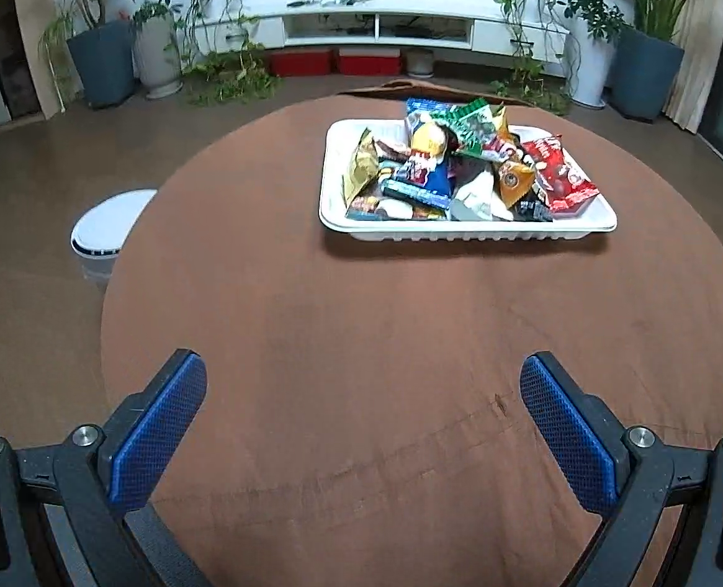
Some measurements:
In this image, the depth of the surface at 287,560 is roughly 16.3 centimetres.
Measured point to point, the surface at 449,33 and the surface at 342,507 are 246.1 centimetres apart.
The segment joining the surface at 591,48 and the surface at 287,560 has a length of 261.2 centimetres.
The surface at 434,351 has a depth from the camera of 25.3 centimetres.
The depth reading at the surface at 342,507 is 18.5 centimetres.
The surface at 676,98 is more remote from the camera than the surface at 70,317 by 97.3 centimetres.
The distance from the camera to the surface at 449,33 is 191.1 centimetres.
